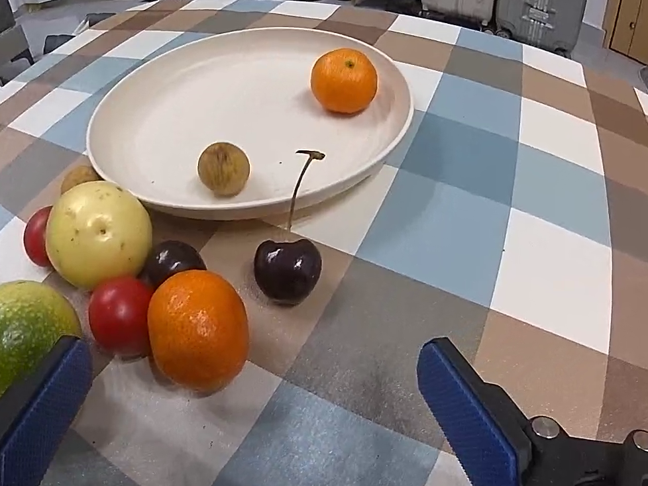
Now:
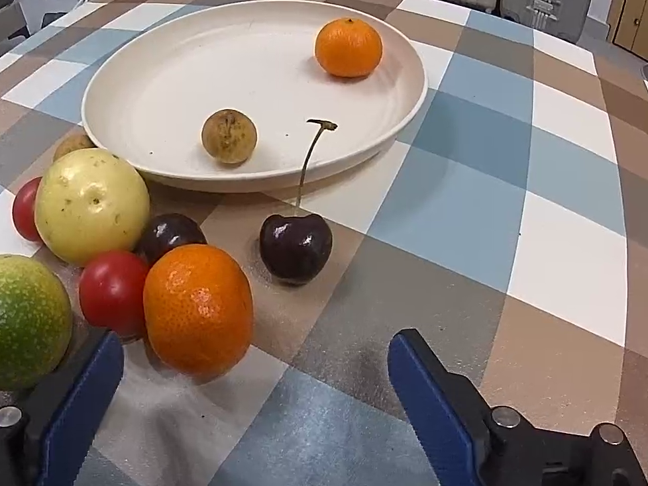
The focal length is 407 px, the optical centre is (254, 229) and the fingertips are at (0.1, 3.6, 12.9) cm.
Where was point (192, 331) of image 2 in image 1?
[192, 349]
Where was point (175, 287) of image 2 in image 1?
[175, 310]
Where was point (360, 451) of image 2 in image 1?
[350, 458]
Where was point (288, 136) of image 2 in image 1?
[281, 163]
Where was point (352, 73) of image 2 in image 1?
[347, 109]
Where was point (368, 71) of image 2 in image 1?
[363, 106]
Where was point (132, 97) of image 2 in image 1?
[134, 128]
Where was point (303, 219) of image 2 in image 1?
[294, 244]
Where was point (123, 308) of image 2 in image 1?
[129, 329]
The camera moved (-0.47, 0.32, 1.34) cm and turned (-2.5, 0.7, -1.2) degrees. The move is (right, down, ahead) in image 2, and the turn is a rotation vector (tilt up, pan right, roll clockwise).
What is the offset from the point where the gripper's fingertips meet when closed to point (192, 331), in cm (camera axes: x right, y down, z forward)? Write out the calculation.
Match in image 1: (192, 349)
Lens distortion: small
With the camera's turn undone = (192, 349) rotated by (2.5, -0.7, 1.2) degrees = (185, 329)
Disparity in x = 185 − 192 = -7 px, too small to triangulate
Depth by eye ≈ 12.6 cm
Right of the camera = (x − centre x) × depth / focal length = (192 − 254) × 12.6 / 407 = -1.9 cm
Down from the camera = (y − centre y) × depth / focal length = (331 − 229) × 12.6 / 407 = 3.2 cm
From the fingertips = (right, down, depth) − fingertips = (-1.9, 3.2, 12.6) − (0.1, 3.6, 12.9) = (-2.0, -0.4, -0.3) cm
Is that point where the fingertips would close? maybe
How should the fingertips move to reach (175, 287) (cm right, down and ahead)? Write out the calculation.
Match in image 1: (175, 310)
Lens distortion: small
With the camera's turn undone = (175, 310) rotated by (2.5, -0.7, 1.2) degrees = (169, 290)
Disparity in x = 169 − 175 = -6 px, too small to triangulate
Depth by eye ≈ 13.0 cm
Right of the camera = (x − centre x) × depth / focal length = (175 − 254) × 13.0 / 407 = -2.5 cm
Down from the camera = (y − centre y) × depth / focal length = (287 − 229) × 13.0 / 407 = 1.9 cm
From the fingertips = (right, down, depth) − fingertips = (-2.5, 1.9, 13.0) − (0.1, 3.6, 12.9) = (-2.6, -1.7, 0.1) cm
Is that point where the fingertips would close? maybe
